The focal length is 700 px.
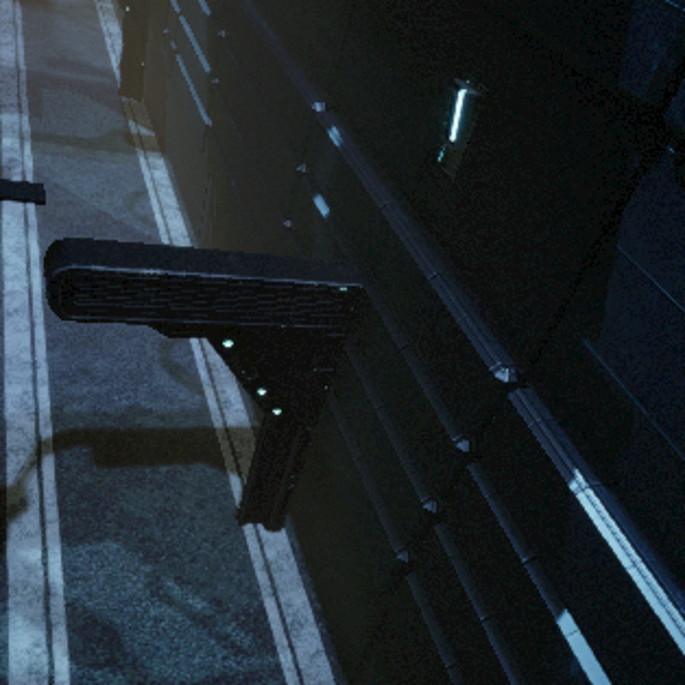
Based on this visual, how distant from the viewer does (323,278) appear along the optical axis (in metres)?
8.77

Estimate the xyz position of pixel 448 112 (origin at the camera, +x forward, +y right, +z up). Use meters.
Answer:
(7.48, 1.10, 2.30)

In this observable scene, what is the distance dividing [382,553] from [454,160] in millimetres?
4566

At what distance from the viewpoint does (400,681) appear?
8.21 metres

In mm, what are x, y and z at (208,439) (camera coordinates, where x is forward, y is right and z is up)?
(12944, -2471, -1859)

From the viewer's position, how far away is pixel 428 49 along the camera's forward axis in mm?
8139

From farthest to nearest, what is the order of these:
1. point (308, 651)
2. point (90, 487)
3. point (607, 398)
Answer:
point (90, 487), point (308, 651), point (607, 398)

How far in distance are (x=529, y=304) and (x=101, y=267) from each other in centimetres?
445

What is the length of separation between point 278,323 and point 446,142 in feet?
9.68

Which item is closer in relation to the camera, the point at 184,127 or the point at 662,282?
the point at 662,282

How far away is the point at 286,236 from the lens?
11631 millimetres

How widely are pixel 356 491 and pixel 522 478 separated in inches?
136

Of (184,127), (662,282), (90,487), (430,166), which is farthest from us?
(184,127)

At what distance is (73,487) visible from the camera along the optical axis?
1126cm

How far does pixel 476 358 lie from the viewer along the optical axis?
6675 millimetres

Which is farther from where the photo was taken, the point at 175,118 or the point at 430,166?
the point at 175,118

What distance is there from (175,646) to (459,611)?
15.6ft

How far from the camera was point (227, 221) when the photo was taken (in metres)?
15.7

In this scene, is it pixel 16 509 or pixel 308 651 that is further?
pixel 16 509

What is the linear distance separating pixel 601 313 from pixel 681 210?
97 centimetres

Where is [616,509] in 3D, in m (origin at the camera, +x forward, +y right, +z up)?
(5.22, 2.13, -1.31)

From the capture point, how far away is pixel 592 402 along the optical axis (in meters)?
5.55

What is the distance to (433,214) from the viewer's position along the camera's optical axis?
792cm
